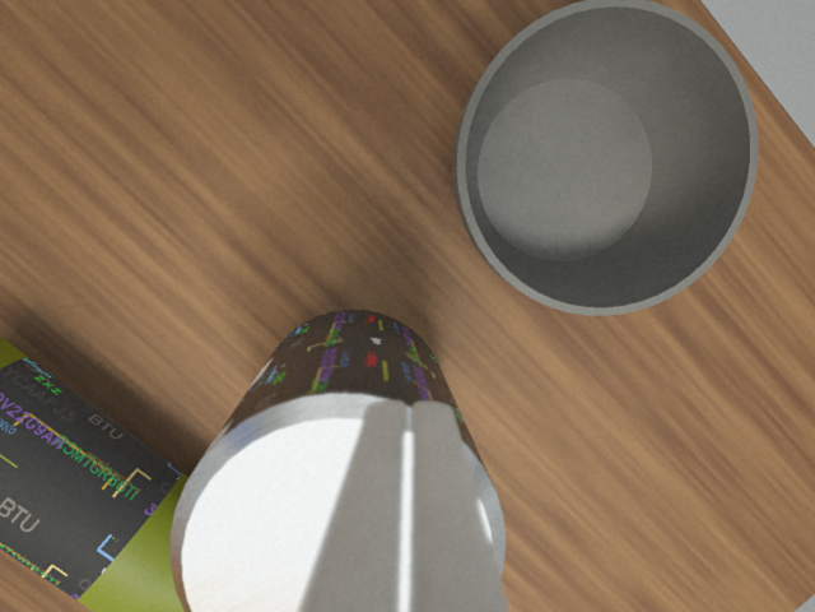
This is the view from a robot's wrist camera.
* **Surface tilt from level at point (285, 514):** 0 degrees
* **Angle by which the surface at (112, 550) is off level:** 21 degrees
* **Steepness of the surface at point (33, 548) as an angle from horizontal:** 13 degrees
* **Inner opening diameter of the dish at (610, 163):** 92 mm
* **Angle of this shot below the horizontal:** 80 degrees
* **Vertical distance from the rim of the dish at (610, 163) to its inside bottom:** 40 mm
